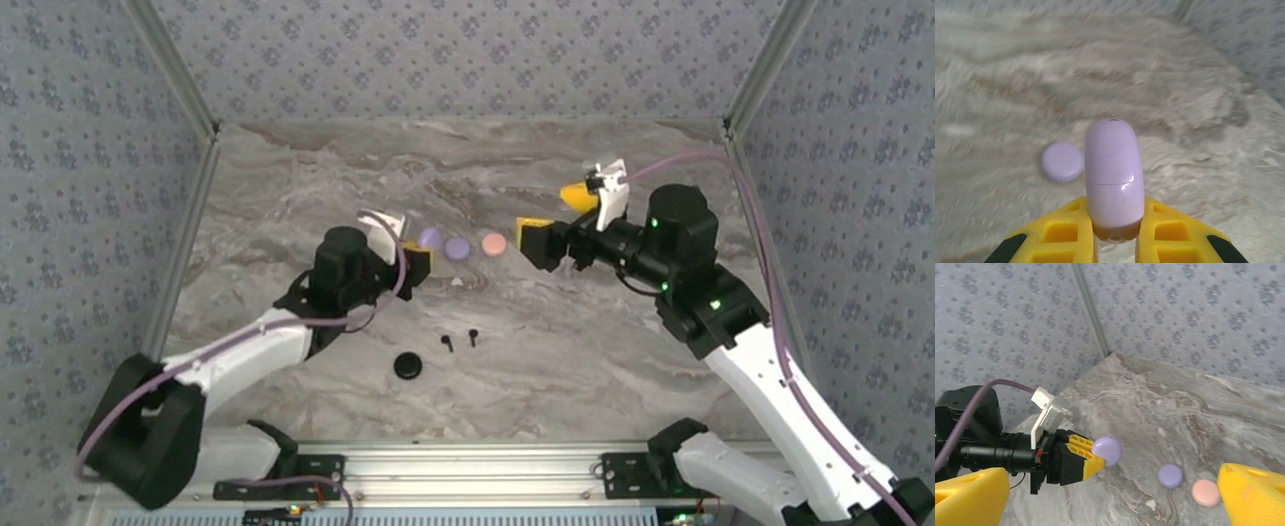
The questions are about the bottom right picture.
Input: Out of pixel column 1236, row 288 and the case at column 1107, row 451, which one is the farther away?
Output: pixel column 1236, row 288
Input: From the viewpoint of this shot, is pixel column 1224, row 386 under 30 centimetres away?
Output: no
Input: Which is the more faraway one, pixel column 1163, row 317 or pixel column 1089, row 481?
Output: pixel column 1163, row 317
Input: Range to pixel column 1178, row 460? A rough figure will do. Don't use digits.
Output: forty-seven centimetres
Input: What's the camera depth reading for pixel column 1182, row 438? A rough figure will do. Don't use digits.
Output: fifty centimetres
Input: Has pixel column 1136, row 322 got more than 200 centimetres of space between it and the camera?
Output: no
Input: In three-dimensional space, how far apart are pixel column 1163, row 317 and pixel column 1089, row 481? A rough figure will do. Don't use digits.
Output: fifty-two centimetres
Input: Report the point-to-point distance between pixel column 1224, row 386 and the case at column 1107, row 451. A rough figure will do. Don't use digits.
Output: forty-three centimetres
